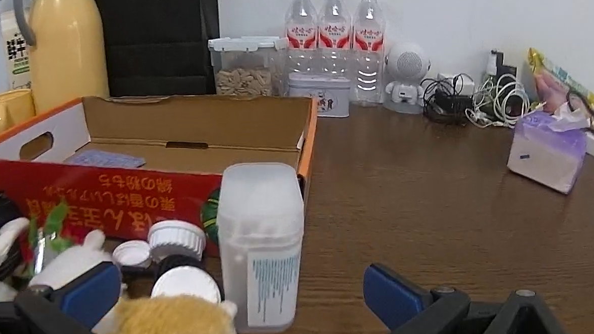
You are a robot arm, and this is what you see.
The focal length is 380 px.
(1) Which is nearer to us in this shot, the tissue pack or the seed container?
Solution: the tissue pack
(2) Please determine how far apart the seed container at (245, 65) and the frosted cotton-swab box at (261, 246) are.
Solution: 475mm
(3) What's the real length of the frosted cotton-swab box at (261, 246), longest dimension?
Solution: 100mm
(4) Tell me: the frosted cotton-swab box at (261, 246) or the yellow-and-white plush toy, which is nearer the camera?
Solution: the yellow-and-white plush toy
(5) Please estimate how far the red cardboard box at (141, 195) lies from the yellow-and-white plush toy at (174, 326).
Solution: 129mm
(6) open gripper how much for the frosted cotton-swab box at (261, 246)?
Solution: 42mm
